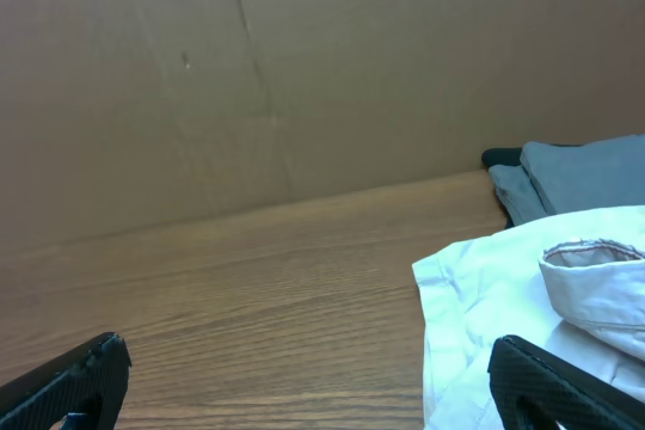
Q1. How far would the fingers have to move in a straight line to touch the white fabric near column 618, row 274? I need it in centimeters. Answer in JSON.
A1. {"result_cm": 20.4}

